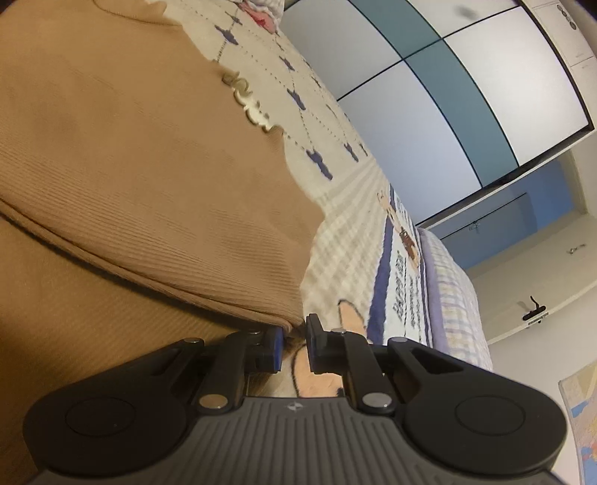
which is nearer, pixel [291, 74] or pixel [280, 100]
pixel [280, 100]
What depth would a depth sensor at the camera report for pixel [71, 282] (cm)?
8 cm
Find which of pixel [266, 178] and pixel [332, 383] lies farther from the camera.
pixel [266, 178]
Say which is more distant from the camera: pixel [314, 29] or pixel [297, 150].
pixel [314, 29]
